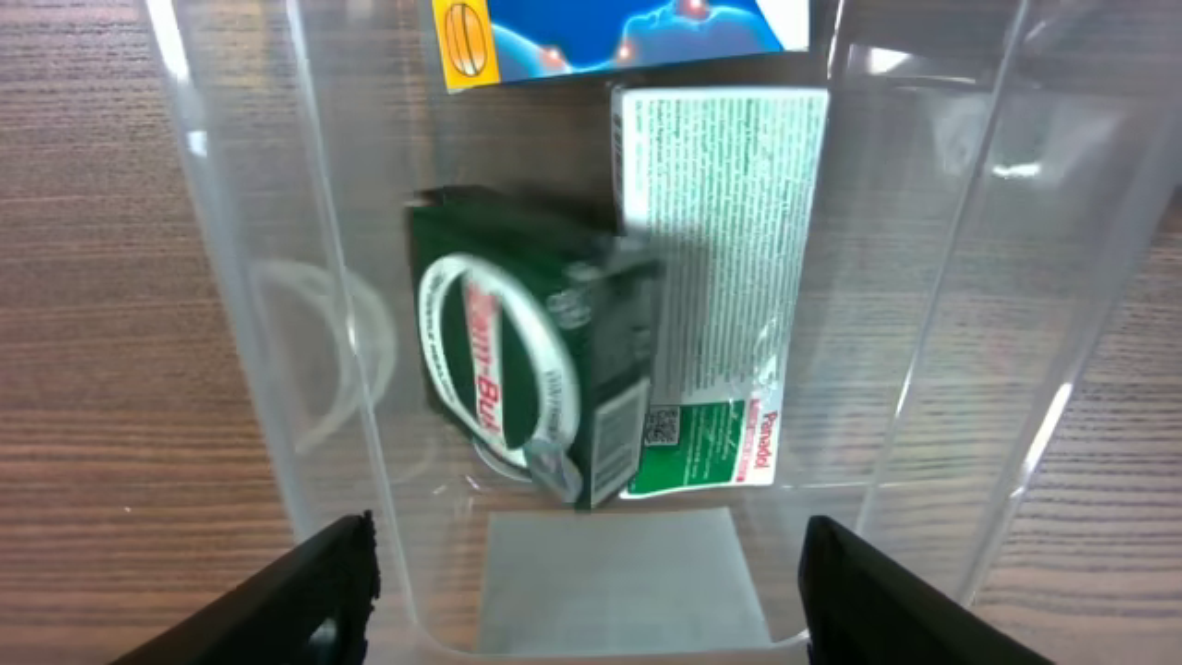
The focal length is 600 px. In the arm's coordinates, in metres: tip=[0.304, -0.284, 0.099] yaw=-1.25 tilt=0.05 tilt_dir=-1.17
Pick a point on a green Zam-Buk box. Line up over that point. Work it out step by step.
Green Zam-Buk box: pixel (536, 287)
Spot straight below the gripper: (580, 376)
Error right in the picture ≈ -0.010 m
Error up in the picture ≈ 0.022 m
Picture right, in the arm's axes = (cos(yaw), sin(yaw)) = (cos(-1.25), sin(-1.25)) = (0.315, -0.949)
Picture up, in the arm's axes = (-sin(yaw), cos(yaw)) = (0.949, 0.315)
Move = error right × picture right + error up × picture up = -0.010 × (0.315, -0.949) + 0.022 × (0.949, 0.315) = (0.018, 0.016) m
Goal = tip + move = (0.304, -0.284) + (0.018, 0.016) = (0.322, -0.268) m
Distance to move = √(0.018² + 0.016²) = 0.024 m
Lined up before moving (within 0.02 m)? 0.024 ≥ 0.02, so no
